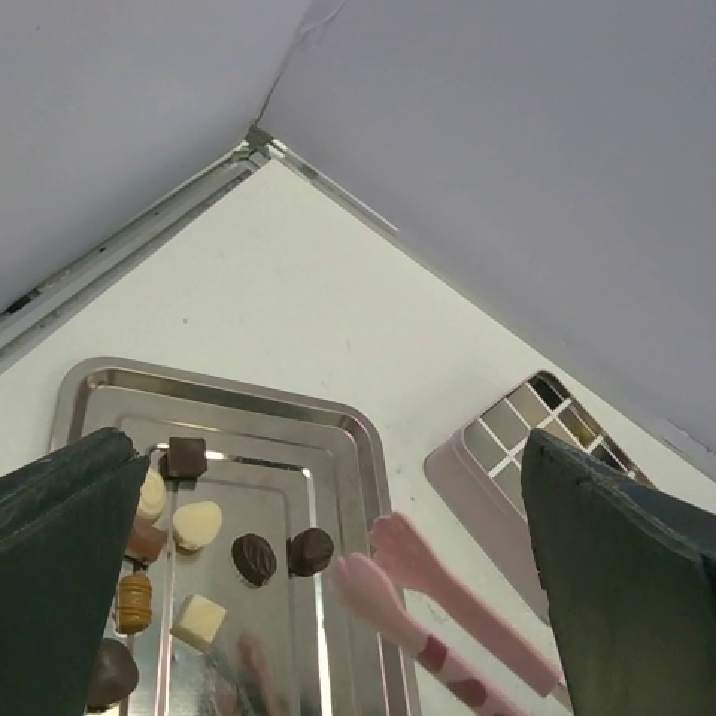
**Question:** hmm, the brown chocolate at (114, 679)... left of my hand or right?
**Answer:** left

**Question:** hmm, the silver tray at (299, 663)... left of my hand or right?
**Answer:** left

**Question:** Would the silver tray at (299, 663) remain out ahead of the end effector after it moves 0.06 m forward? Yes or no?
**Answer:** no

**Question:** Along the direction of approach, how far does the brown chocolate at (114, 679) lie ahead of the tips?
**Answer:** about 0.006 m

